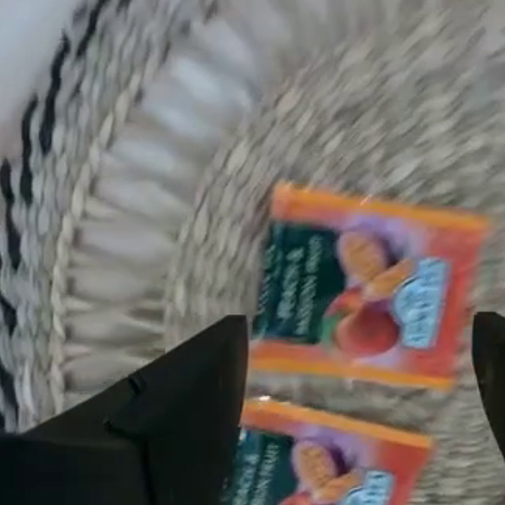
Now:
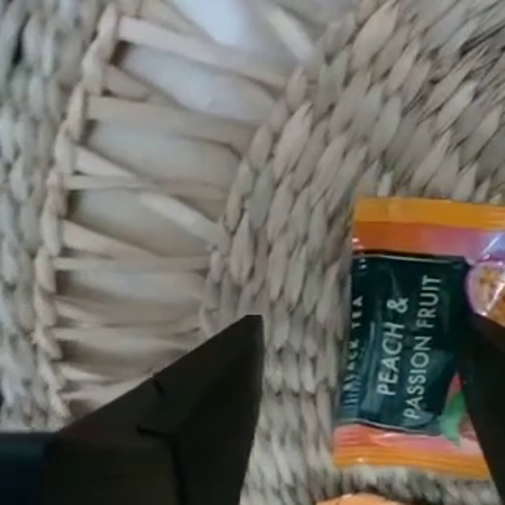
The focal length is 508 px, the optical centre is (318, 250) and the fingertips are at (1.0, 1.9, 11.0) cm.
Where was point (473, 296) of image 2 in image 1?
[340, 253]
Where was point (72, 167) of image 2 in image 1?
[99, 163]
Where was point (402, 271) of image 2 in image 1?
[299, 236]
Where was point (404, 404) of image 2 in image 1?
[298, 322]
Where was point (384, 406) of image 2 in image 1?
[285, 323]
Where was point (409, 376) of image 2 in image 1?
[302, 304]
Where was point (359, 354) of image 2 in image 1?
[270, 289]
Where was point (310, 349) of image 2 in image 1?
[241, 289]
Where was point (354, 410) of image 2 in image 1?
[266, 327]
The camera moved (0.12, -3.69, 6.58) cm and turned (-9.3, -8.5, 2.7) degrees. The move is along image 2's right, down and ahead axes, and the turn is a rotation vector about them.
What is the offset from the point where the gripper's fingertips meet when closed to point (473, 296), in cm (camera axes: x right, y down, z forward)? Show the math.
In image 1: (340, 253)
Lens distortion: small
Without the rotation = (340, 253) rotated by (9.3, 8.5, -2.7) degrees = (416, 166)
Shift in y = 166 - 296 = -130 px
Pixels from centre = 166 - 250 = -84 px
Depth = (focal length * move down - pixels from centre * move ahead) / shift = (508 * (-3.69) - (-84) * 6.58) / (-130) = (-1874.52 - (-552.72)) / (-130) = -1321.8 / (-130) = 10.2 cm
Right of the camera = (x - centre x) * depth / focal length = (473 - 318) * 10.2 / 508 = 3.1 cm
Down from the camera = (y - centre y) * depth / focal length = (296 - 250) * 10.2 / 508 = 0.9 cm
From the fingertips = (right, down, depth) - fingertips = (3.1, 0.9, 10.2) - (1.0, 1.9, 11.0) = (2.1, -1.0, -0.8) cm
Is that point where the fingertips would close? maybe
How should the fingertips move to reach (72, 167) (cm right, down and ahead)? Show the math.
In image 1: (99, 163)
Lens distortion: small
Without the rotation = (99, 163) rotated by (9.3, 8.5, -2.7) degrees = (171, 91)
Shift in x = 171 - 72 = 99 px
Pixels from centre = 171 - 318 = -147 px
Depth = (focal length * move right - pixels from centre * move ahead) / shift = (508 * 0.12 - (-147) * 6.58) / 99 = (60.96 - (-967.26)) / 99 = 1028.22 / 99 = 10.4 cm
Right of the camera = (x - centre x) * depth / focal length = (72 - 318) * 10.4 / 508 = -5.0 cm
Down from the camera = (y - centre y) * depth / focal length = (167 - 250) * 10.4 / 508 = -1.7 cm
From the fingertips = (right, down, depth) - fingertips = (-5.0, -1.7, 10.4) - (1.0, 1.9, 11.0) = (-6.0, -3.6, -0.6) cm
Is that point where the fingertips would close? no
